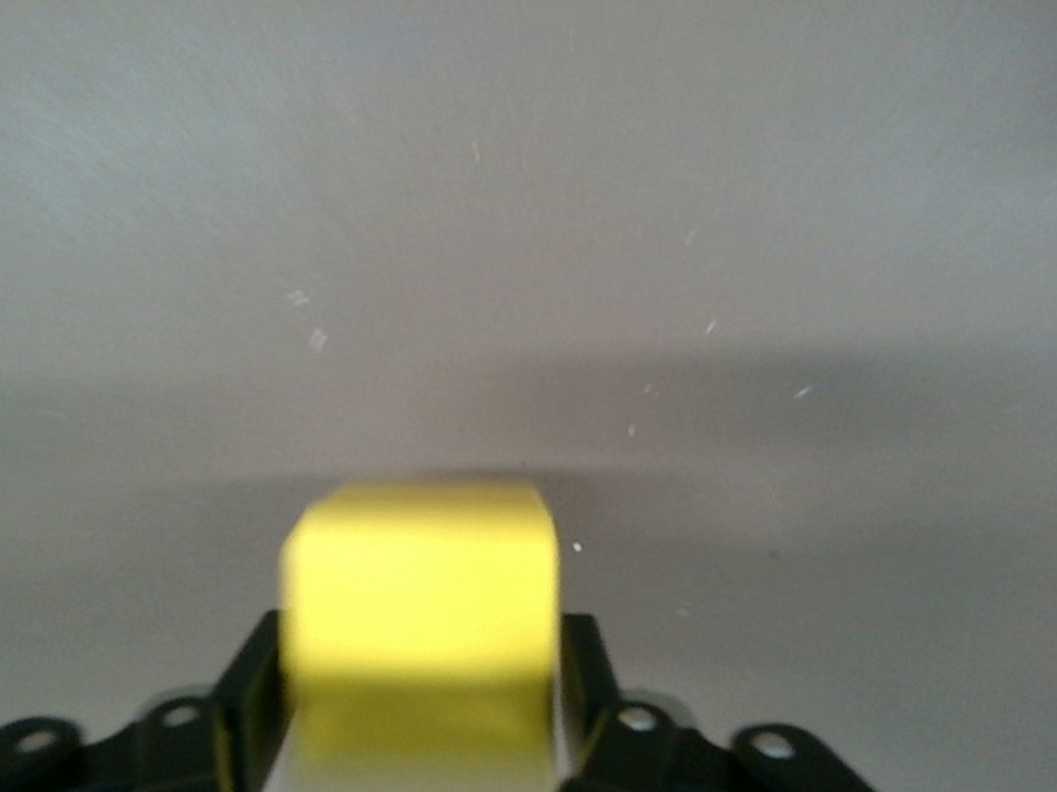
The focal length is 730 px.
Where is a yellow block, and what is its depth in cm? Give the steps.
Location: (416, 586)
Opposite edges: (283, 617), (557, 617)
Size in pixels = 557 - 283 = 274 px
Real size ~ 4.6 cm
Depth = focal length * real size / size in pixels = 730 * 4.6 / 274 = 12.3 cm
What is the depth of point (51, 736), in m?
0.108
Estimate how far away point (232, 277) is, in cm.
21.6
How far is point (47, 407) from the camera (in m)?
0.224
